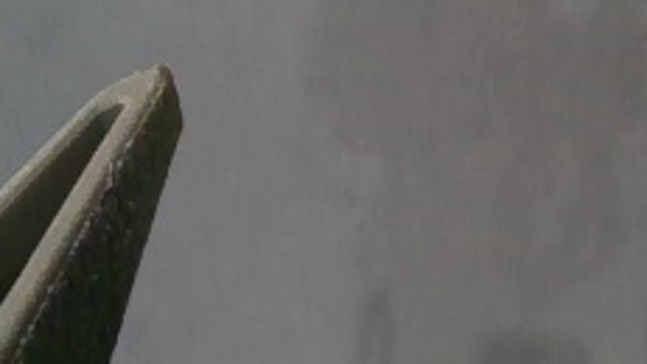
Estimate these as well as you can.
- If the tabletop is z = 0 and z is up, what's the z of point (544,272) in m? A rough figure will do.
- 0.00 meters
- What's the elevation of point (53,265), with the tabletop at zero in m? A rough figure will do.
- 0.27 meters
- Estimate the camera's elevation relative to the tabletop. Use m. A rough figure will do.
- 0.36 meters
